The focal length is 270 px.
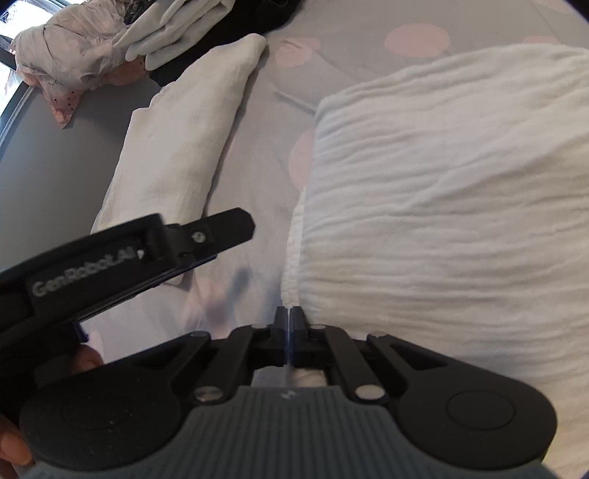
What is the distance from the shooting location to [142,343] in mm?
271

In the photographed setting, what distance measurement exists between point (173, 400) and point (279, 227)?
0.575ft

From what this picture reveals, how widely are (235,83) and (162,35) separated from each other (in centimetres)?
21.9

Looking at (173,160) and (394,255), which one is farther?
(173,160)

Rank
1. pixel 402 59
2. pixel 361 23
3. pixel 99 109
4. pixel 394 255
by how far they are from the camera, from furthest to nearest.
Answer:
pixel 99 109
pixel 361 23
pixel 402 59
pixel 394 255

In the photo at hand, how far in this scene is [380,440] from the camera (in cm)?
4.1

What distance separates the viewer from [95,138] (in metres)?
0.99

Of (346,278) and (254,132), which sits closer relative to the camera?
(346,278)

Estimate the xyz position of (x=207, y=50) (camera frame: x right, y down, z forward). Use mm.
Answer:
(-142, -338, 369)

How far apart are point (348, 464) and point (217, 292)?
0.21 meters

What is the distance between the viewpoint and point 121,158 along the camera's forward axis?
37.0cm

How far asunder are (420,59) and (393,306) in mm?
227

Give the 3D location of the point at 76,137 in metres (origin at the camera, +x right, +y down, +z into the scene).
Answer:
(-0.984, -0.507, 0.911)

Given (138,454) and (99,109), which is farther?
(99,109)

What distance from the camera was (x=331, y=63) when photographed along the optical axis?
0.25m

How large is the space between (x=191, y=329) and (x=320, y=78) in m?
0.28

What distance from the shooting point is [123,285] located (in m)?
0.07

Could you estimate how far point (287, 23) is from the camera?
1.089 feet

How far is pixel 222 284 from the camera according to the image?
23.2 cm

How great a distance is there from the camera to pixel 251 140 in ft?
0.89

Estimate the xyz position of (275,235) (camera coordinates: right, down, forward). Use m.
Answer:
(-0.011, -0.009, 0.218)

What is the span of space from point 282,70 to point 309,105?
91mm

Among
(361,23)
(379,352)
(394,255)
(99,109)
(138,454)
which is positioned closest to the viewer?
(138,454)
